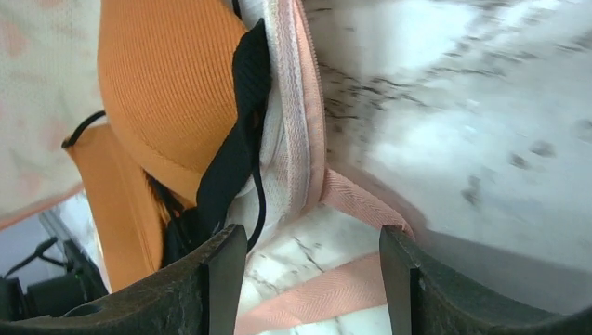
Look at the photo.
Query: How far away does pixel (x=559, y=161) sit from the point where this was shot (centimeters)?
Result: 10.2
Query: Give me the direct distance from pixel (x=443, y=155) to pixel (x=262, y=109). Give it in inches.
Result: 2.5
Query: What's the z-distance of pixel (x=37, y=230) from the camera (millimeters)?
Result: 730
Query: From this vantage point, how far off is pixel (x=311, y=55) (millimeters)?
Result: 131
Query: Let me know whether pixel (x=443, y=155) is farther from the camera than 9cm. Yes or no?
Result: Yes
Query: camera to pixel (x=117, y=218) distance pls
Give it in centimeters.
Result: 27.2
